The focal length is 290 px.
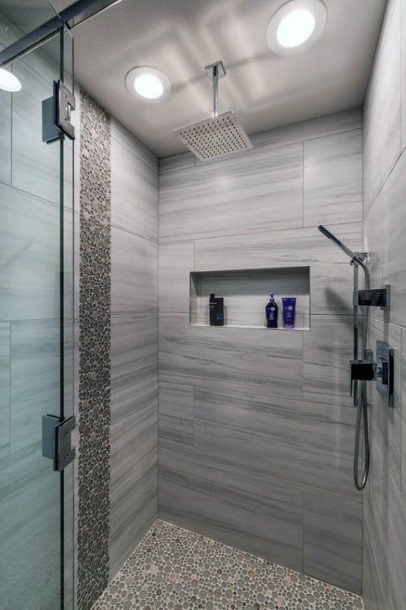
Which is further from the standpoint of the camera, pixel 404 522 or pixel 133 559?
pixel 133 559

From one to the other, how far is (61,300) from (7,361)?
27cm

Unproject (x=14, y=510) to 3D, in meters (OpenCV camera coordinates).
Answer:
(-0.56, 0.60, 0.84)

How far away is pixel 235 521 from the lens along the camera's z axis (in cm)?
157

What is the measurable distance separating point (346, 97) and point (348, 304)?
0.93 metres

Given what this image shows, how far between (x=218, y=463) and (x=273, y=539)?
0.45m

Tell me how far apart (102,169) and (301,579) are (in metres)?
2.20

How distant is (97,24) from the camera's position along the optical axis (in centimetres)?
95

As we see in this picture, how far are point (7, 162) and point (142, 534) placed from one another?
74.9 inches

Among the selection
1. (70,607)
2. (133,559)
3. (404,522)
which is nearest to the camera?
(404,522)

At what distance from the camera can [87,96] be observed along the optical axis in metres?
1.26

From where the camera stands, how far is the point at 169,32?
976 mm

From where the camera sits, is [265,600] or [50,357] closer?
[50,357]

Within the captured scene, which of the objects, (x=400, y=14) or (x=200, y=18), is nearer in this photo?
(x=400, y=14)

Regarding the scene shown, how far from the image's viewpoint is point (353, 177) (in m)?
1.36

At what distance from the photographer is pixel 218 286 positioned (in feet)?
5.69

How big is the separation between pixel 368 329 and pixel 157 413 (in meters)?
1.27

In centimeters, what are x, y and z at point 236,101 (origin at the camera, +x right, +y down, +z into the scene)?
(15, -94, 132)

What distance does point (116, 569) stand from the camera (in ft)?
4.67

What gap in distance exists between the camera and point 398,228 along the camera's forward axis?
2.46 ft

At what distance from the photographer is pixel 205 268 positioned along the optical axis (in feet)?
5.46

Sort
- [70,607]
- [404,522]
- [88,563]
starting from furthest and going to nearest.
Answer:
[88,563] > [70,607] > [404,522]

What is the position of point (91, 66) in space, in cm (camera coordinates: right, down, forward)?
(-44, -93, 112)
